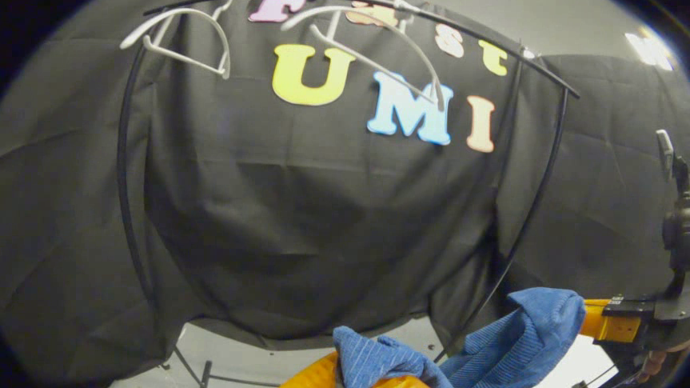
Q: Estimate the camera's range to the point at (201, 118).
A: 790 millimeters from the camera.
Q: Looking at this photo, what's the depth of the point at (437, 122)?
A: It's roughly 1057 millimeters from the lens.
Q: The point at (407, 166) is how far from the camera?
A: Around 1064 millimeters.
Q: Based on this photo, what's the distance between the point at (407, 166) and the point at (201, 118)?
A: Somewhere around 853 millimeters.
Q: If I'm looking through this camera, how far away is the point at (472, 134)?
A: About 1113 millimeters from the camera.
